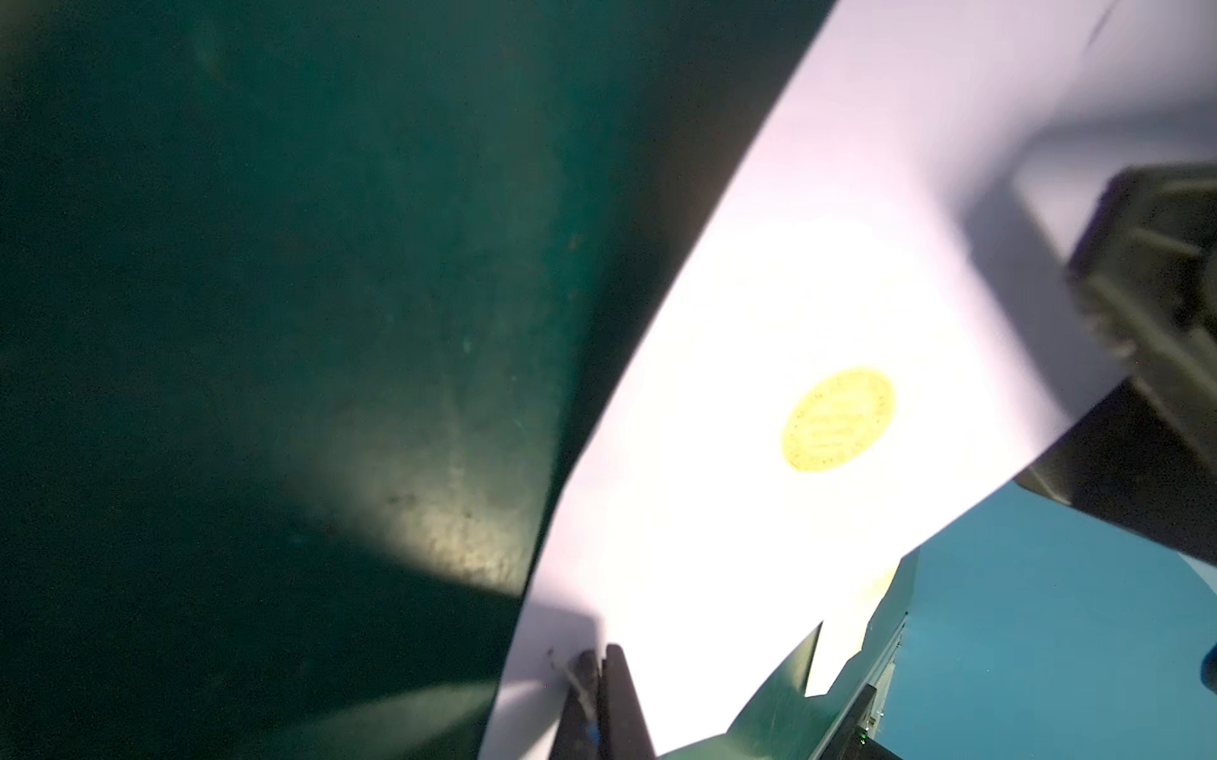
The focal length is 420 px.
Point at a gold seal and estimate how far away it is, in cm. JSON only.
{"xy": [838, 420], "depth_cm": 11.0}
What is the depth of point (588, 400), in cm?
7.9
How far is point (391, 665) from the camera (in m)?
0.064
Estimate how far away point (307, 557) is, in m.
0.053
